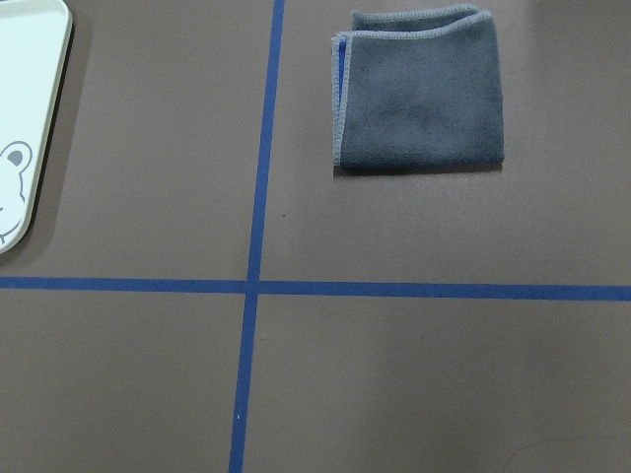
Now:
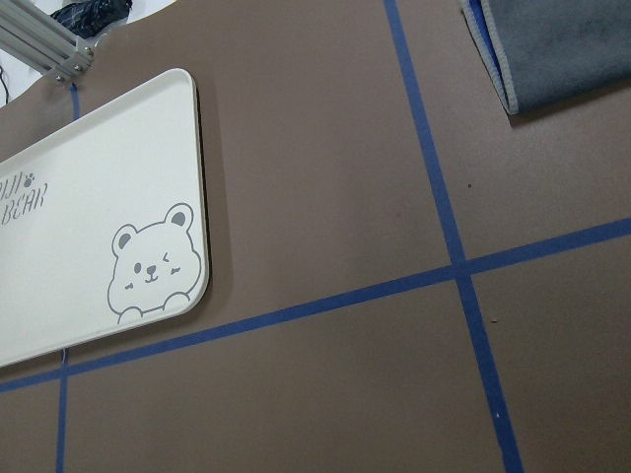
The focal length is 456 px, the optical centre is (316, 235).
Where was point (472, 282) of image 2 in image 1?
[257, 300]
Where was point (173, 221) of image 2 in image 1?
[9, 158]
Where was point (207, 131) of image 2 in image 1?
[70, 75]
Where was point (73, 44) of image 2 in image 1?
out of view
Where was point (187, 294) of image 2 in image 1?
[3, 236]
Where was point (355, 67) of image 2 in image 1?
[227, 66]
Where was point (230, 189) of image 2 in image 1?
[75, 144]
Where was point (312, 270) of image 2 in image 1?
[128, 249]
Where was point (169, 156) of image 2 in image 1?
[24, 87]
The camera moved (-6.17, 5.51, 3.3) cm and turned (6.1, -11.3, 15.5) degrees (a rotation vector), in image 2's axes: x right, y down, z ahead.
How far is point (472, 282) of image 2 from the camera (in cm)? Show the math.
Same point in image 1: (257, 300)
Lens distortion: small
Corrected for the turn = (257, 300) rotated by (-6.1, 11.3, -15.5) degrees = (373, 351)
Shift in x = 373 - 472 = -99 px
Pixels from centre = 373 - 316 = 57 px
Depth = (focal length × move right - pixels from centre × move ahead) / shift = (456 × (-6.17) - 57 × 3.3) / (-99) = (-2813.52 - 188.1) / (-99) = -3001.62 / (-99) = 30.3 cm
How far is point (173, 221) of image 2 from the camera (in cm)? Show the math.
Same point in image 1: (9, 158)
Lens distortion: small
Corrected for the turn = (9, 158) rotated by (-6.1, 11.3, -15.5) degrees = (124, 276)
Shift in y = 276 - 221 = 55 px
Pixels from centre = 276 - 235 = 41 px
Depth = (focal length × move down - pixels from centre × move ahead) / shift = (456 × 5.51 - 41 × 3.3) / 55 = (2512.56 - 135.3) / 55 = 2377.26 / 55 = 43.2 cm
